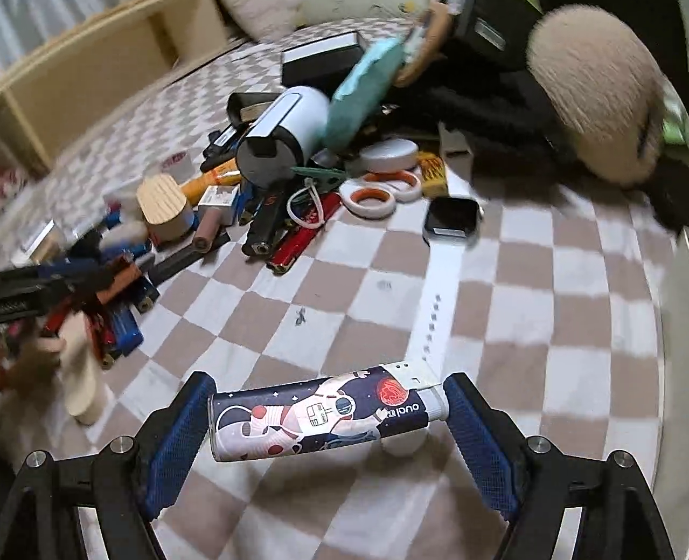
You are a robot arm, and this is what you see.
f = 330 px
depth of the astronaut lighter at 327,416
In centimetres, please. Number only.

9.9

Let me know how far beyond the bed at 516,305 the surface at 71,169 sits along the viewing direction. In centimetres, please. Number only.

33.1

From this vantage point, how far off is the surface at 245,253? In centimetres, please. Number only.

23.6

